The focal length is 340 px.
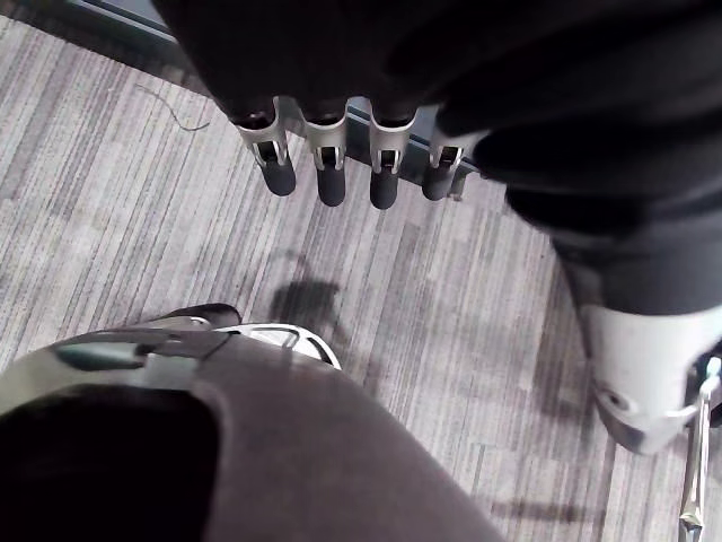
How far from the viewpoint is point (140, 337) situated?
0.170 meters

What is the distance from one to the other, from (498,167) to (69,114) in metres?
0.687

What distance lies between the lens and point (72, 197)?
50.6cm

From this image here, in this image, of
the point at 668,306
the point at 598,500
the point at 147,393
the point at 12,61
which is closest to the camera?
the point at 668,306

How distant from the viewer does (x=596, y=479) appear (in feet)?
2.339

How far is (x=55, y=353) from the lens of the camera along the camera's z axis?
0.482ft

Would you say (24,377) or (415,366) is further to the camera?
(415,366)

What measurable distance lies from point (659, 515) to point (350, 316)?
82.9 cm

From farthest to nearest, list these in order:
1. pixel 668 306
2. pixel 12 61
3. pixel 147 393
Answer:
pixel 12 61 > pixel 147 393 > pixel 668 306

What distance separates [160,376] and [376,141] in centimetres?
12.5

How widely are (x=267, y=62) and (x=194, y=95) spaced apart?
0.604 m

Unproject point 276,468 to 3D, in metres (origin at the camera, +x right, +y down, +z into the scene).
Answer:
(-0.024, 0.049, 0.089)

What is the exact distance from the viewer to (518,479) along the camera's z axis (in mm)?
668

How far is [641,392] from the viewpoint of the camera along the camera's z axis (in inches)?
3.46

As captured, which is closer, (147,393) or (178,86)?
(147,393)

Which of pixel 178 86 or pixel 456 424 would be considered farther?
pixel 456 424

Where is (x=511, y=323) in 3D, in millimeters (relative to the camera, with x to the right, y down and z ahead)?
(277, 84, 676)

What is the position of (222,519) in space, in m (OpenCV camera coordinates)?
(-0.032, 0.052, 0.075)

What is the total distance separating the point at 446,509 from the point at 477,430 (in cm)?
62.8

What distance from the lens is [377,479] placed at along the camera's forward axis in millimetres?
91

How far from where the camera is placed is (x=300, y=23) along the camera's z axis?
0.062 meters

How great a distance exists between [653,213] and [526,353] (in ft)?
2.273

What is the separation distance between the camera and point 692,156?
51mm
